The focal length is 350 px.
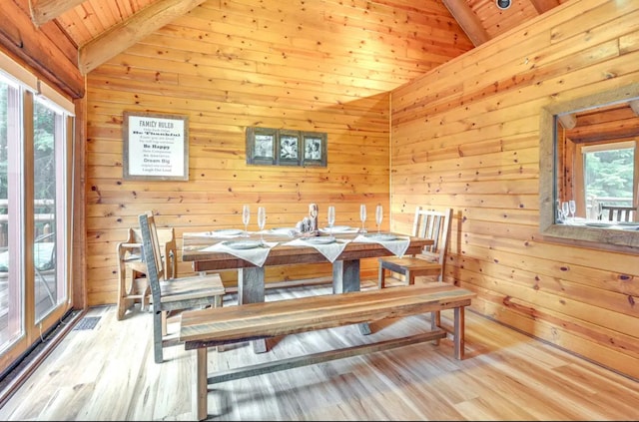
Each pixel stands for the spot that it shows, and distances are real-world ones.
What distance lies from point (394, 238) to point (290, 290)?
1677 millimetres

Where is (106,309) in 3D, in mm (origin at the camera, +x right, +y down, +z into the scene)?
(-1962, 910, 3201)

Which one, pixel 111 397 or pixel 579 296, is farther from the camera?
pixel 579 296

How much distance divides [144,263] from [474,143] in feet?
10.1

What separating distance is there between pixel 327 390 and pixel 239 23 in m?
3.60

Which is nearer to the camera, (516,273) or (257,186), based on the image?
(516,273)

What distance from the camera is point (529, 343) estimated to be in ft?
8.20

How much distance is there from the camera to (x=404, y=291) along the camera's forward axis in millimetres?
2291

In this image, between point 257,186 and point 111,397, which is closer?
point 111,397

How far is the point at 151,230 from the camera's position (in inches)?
92.1

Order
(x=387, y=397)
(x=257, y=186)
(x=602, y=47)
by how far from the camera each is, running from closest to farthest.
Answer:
(x=387, y=397), (x=602, y=47), (x=257, y=186)

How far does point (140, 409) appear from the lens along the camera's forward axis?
1.74 metres

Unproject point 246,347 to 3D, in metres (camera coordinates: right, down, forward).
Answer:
(-0.52, 0.97, 2.47)

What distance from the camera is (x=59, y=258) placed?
294 cm

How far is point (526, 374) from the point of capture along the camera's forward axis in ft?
6.79

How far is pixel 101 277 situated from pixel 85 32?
2172 mm

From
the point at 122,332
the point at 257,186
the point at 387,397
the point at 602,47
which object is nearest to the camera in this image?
the point at 387,397

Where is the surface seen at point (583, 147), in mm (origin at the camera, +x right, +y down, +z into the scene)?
(1765, -427, 2324)

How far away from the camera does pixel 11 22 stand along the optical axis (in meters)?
1.89

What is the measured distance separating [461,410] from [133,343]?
7.17ft

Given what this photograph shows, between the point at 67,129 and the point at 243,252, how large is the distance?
6.92 ft

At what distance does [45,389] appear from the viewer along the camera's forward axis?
190 centimetres

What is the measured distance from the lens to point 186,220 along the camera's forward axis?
3.54m
